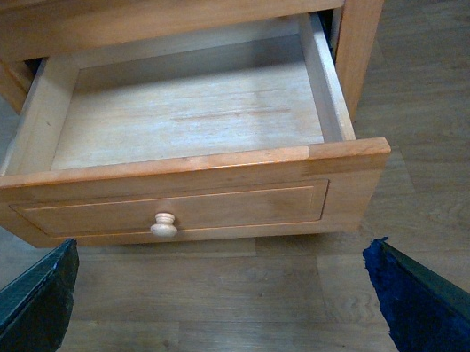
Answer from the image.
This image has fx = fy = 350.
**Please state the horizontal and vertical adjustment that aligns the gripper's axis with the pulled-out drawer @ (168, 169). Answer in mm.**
23 millimetres left, then 66 millimetres down

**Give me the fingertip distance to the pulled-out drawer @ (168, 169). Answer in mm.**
about 172 millimetres

